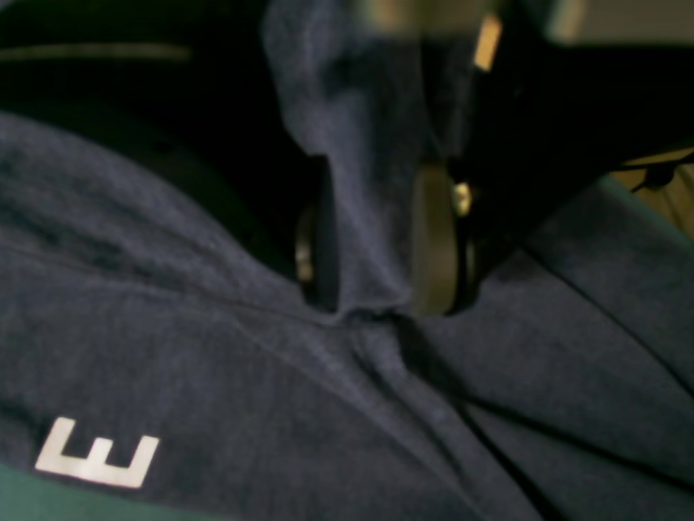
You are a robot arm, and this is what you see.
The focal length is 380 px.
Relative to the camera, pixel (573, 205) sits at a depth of 20.5 cm.
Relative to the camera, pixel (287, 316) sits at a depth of 16.6 cm.
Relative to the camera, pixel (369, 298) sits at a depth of 16.8 cm.
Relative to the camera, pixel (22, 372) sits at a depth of 14.9 cm.
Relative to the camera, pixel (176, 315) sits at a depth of 15.9 cm.
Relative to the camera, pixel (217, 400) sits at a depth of 16.6 cm.
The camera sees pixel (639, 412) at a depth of 23.2 cm.
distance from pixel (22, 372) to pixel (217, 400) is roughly 6.7 cm
